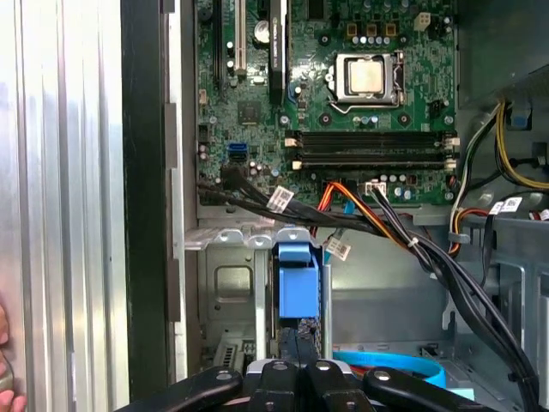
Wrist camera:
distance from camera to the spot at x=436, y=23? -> 321 mm
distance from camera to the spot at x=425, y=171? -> 326 mm
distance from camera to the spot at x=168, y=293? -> 167 mm
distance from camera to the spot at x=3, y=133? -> 328 mm
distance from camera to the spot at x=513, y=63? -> 259 mm
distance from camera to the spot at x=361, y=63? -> 317 mm
